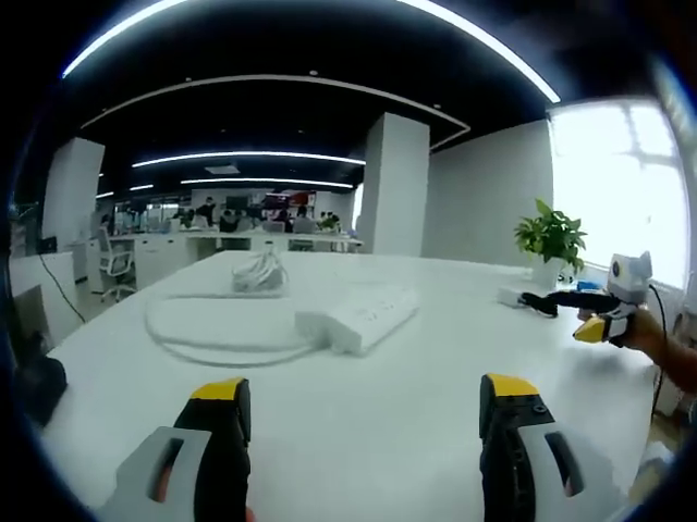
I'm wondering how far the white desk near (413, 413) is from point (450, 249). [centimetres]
348.5 centimetres

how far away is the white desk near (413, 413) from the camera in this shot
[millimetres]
136 millimetres

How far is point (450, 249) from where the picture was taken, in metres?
3.314 metres

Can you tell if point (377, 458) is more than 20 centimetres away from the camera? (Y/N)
N

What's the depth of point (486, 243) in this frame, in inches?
103.9 inches

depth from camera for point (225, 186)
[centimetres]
473.4 centimetres

